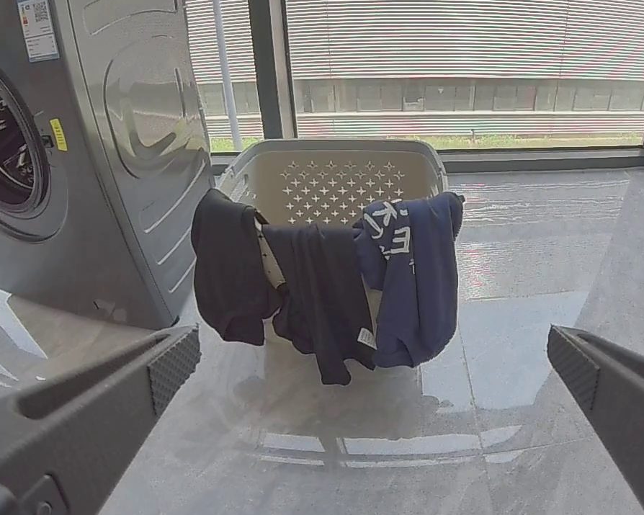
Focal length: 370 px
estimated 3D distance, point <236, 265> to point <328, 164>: 29.8 centimeters
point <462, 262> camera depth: 92.6 centimeters
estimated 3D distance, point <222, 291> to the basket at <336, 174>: 33.0 centimeters
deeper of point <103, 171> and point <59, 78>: point <103, 171>
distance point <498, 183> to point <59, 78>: 123.4 centimeters
